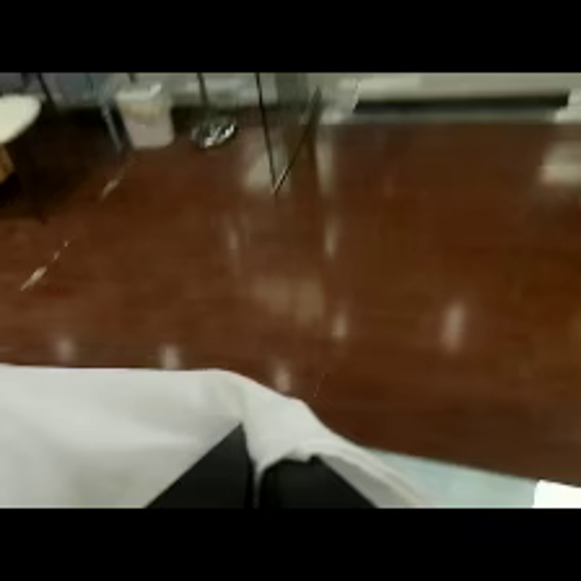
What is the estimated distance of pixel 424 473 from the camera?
2.422ft

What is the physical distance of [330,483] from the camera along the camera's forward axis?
0.144 m

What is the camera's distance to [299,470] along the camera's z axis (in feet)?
0.501
